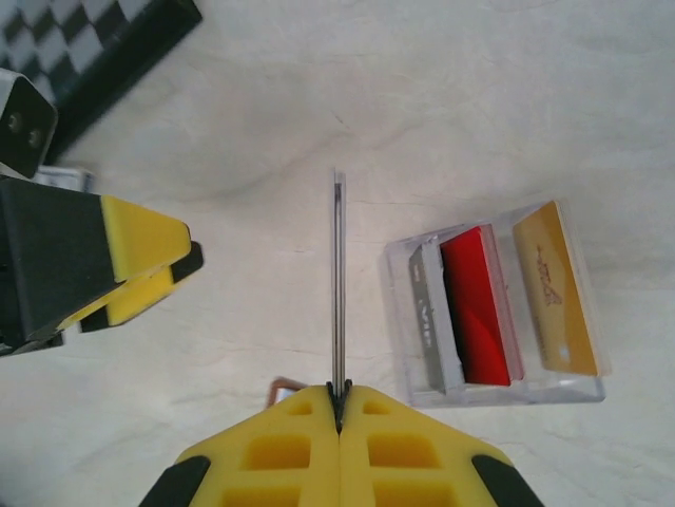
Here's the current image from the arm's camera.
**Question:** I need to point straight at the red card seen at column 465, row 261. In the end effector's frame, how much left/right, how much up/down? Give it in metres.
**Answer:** Move 0.076 metres to the right and 0.039 metres down.

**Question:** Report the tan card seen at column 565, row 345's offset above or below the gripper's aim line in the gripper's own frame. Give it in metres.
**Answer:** Move the gripper 0.062 metres down.

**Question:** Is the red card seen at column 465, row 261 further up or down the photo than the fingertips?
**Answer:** In the photo, the red card seen at column 465, row 261 appears further up.

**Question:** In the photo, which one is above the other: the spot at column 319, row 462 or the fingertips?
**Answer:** The fingertips appear above the spot at column 319, row 462 in the photo.

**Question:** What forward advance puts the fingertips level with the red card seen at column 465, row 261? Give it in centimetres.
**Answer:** 15.0 centimetres in the pointing direction.

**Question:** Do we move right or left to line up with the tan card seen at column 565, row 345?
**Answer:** Right, as far as I can tell.

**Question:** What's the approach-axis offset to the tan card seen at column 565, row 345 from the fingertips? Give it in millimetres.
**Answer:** 100 millimetres forward.

